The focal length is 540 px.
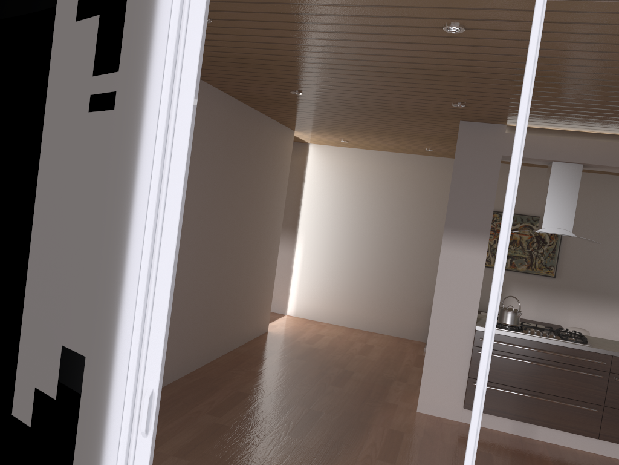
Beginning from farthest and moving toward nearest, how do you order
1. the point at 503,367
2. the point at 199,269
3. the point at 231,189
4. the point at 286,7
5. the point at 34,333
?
the point at 231,189, the point at 199,269, the point at 503,367, the point at 286,7, the point at 34,333

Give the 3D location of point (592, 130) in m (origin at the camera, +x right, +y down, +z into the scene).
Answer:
(2.37, -0.85, 4.48)

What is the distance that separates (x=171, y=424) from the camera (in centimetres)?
403

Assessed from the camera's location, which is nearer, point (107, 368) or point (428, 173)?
point (107, 368)

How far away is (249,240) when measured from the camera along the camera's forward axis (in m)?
6.15

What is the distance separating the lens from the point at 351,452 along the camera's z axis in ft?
13.0

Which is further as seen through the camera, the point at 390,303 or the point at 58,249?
the point at 390,303

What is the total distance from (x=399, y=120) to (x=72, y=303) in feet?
13.0

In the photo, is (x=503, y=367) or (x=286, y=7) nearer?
(x=286, y=7)

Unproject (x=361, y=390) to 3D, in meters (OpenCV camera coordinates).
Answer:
(0.52, 1.58, 5.37)

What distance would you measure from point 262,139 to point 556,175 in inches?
121

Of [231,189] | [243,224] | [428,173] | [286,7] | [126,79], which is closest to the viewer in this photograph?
[126,79]

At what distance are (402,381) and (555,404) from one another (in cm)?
168

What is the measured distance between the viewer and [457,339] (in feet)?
16.0

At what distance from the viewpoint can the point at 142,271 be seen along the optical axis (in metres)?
1.83

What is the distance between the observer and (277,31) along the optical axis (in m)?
3.00

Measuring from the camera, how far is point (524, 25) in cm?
242

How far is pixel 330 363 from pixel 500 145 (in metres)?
3.03

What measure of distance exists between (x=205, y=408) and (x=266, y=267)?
264 centimetres

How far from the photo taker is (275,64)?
147 inches

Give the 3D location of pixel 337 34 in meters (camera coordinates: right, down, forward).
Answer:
(0.15, -1.07, 2.91)

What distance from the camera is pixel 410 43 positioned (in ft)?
9.50

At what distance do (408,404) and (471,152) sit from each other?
2439mm
